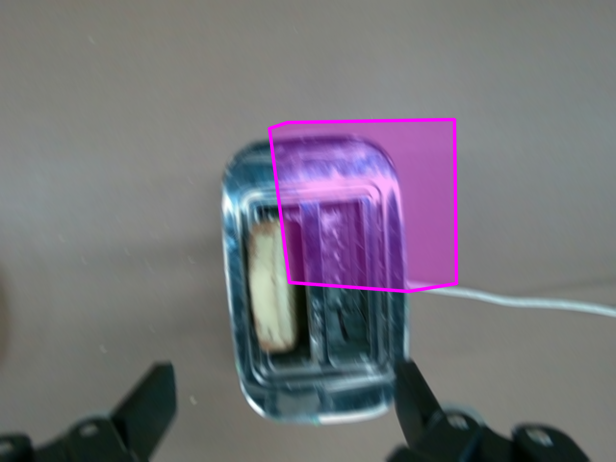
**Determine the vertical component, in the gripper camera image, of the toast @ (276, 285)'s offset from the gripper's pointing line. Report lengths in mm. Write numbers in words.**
Eight millimetres up

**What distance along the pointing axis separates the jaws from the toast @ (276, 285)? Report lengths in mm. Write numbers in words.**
One hundred fourteen millimetres

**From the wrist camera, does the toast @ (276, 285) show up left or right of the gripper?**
Left

